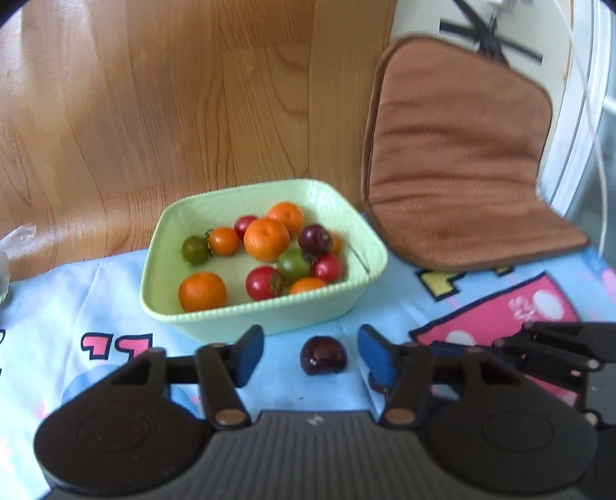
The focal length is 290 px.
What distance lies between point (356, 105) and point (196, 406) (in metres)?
0.328

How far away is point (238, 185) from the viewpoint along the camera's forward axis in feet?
1.053

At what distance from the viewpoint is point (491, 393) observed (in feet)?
0.198

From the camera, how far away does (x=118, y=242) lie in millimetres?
285

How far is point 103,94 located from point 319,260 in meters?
0.277

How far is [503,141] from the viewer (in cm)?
33.6

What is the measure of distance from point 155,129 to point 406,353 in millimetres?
304

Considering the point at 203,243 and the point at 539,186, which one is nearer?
the point at 203,243

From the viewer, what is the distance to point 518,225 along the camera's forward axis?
309mm

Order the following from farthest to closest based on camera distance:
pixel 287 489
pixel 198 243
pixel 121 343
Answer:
pixel 198 243 → pixel 121 343 → pixel 287 489

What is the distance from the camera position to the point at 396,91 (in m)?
0.271

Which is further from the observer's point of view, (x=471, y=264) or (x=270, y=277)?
(x=471, y=264)

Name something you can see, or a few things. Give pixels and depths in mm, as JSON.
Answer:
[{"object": "bowl", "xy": [266, 312], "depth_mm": 163}]

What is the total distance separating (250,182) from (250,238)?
10.9 centimetres

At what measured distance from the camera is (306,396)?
167 mm

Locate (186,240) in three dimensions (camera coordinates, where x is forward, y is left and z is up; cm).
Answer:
(24.8, 12.0, 2.3)

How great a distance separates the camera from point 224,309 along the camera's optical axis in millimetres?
152

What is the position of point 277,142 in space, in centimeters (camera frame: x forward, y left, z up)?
(30.2, 4.2, 13.7)
